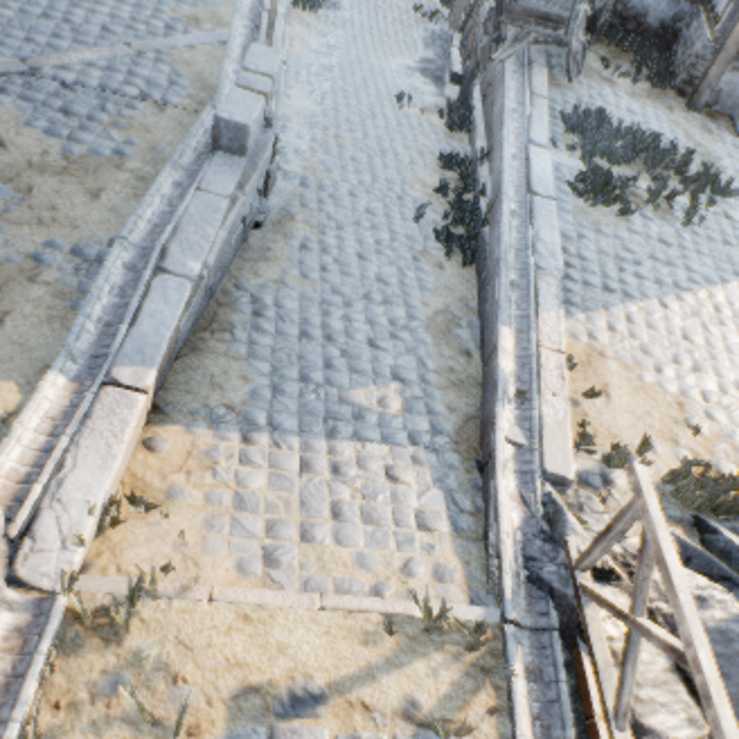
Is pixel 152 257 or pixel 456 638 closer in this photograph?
pixel 456 638

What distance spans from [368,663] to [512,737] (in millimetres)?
1030

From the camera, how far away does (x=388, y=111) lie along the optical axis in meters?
15.0

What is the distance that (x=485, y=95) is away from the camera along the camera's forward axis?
52.1 feet

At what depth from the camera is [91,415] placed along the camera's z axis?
5.38 meters

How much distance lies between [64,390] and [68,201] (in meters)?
2.51

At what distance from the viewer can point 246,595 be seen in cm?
473

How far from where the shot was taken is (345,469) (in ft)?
19.8

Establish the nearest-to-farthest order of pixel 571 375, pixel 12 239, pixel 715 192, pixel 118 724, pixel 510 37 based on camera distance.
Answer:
pixel 118 724, pixel 12 239, pixel 571 375, pixel 715 192, pixel 510 37

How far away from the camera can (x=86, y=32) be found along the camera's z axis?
9.69 meters

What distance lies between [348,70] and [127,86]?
8.79 m

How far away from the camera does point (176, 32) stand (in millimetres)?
10334

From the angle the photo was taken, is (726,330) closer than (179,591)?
No

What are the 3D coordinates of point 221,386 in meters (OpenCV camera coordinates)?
(-1.32, 0.18, 6.55)

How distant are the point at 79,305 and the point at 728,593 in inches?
230

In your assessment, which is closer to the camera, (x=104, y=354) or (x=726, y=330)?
(x=104, y=354)

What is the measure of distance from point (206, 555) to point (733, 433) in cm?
542

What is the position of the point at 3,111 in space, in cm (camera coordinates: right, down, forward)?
(-393, -274, 805)

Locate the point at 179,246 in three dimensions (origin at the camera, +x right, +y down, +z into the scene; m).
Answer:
(-1.79, -1.14, 6.96)

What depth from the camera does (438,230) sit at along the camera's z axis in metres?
10.2

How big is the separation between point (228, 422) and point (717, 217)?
8186mm

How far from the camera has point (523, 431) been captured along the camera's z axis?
6.51 metres

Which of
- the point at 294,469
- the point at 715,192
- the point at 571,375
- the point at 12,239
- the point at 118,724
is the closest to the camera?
the point at 118,724
